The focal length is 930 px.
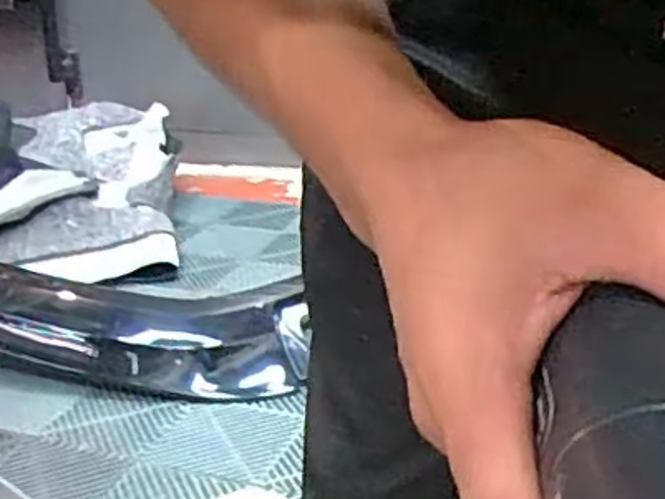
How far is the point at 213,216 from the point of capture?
220.3cm

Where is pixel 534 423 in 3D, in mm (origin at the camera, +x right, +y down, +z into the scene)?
(50, 43, 233)

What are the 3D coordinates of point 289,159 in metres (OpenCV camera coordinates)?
(-0.125, -0.255, 2.672)

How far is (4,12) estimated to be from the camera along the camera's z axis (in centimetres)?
262.1

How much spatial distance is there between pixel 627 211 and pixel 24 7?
269.0 cm

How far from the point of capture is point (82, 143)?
7.481 ft

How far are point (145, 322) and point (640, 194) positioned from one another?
149.9 cm

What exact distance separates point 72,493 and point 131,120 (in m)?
1.33

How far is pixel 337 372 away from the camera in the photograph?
0.51 meters

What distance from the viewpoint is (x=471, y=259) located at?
24.6 cm

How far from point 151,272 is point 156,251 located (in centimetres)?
11.5

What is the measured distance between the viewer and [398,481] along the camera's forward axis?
0.47m

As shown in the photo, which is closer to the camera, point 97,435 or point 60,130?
point 97,435

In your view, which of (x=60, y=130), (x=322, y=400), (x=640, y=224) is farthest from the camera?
(x=60, y=130)

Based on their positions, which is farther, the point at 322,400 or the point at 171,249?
the point at 171,249

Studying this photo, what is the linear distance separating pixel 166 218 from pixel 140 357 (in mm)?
525

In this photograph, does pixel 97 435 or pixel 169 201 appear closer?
pixel 97 435

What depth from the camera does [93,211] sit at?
6.521ft

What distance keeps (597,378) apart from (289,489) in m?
1.07

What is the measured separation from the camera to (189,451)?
1357mm

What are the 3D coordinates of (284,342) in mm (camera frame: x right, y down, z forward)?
(-81, 157, 1558)

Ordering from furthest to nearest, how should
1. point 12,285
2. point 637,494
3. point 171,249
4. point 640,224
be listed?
point 171,249, point 12,285, point 640,224, point 637,494

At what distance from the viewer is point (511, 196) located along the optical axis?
24.7cm
